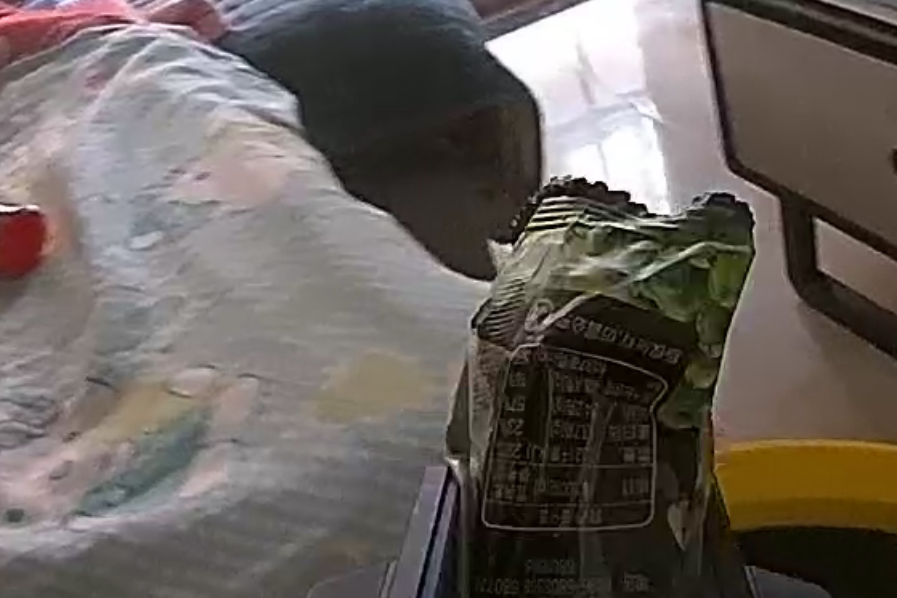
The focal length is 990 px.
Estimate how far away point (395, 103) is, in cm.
91.9
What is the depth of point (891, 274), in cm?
108.2
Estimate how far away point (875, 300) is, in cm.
108.2
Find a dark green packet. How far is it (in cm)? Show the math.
Pixel: (597, 339)
Edge pixels: (470, 490), (704, 514)
Size in pixels = sqrt((704 - 470)**2 + (514 - 490)**2) = 235 px
Real size ~ 2.7 cm
Depth = focal length * real size / size in pixels = 990 * 2.7 / 235 = 11.4 cm
